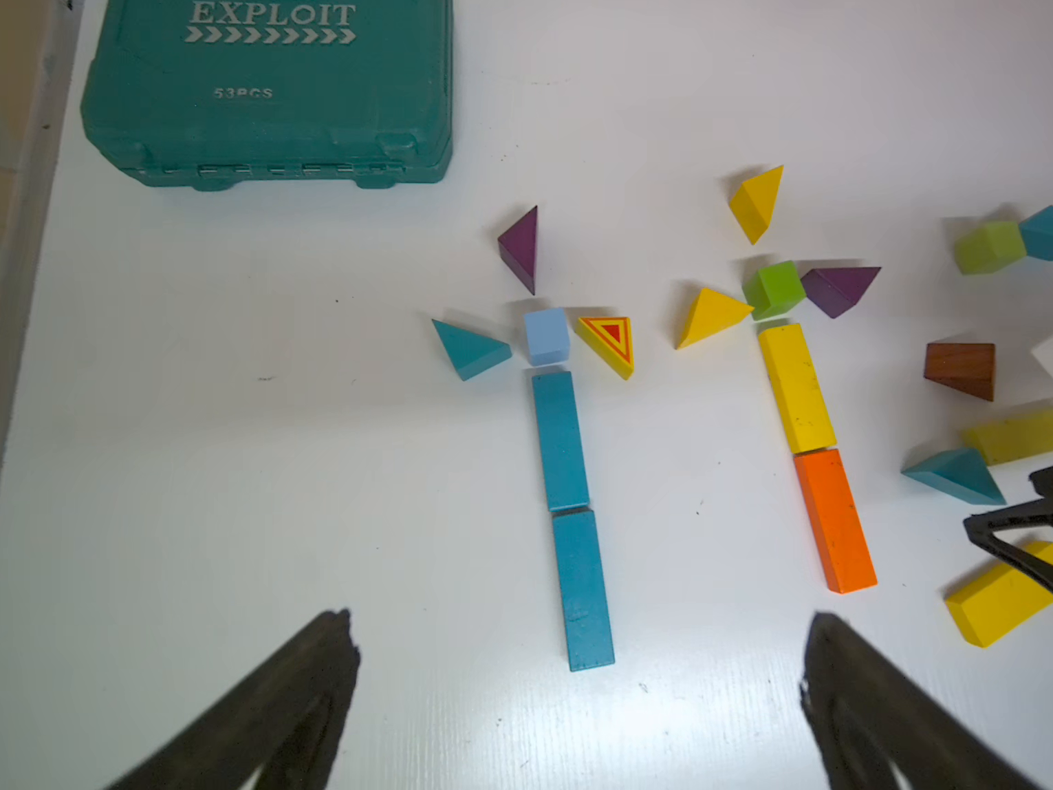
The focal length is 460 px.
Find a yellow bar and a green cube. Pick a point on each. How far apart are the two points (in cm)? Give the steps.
Yellow bar: at (795, 396), depth ≈ 34.4 cm
Green cube: at (774, 289), depth ≈ 34.5 cm
Gap across the image ≈ 7.6 cm
Depth gap = 34.5 - 34.4 = 0.1 cm
Total distance = √(gap across the image² + depth gap²) = √(7.6² + 0.1²) = 7.6 cm
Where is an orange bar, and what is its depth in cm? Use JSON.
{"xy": [836, 523], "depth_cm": 32.3}
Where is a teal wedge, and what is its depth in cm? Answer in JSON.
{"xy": [472, 351], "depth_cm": 31.8}
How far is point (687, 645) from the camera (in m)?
0.310
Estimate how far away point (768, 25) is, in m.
0.445
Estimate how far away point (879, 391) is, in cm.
36.3
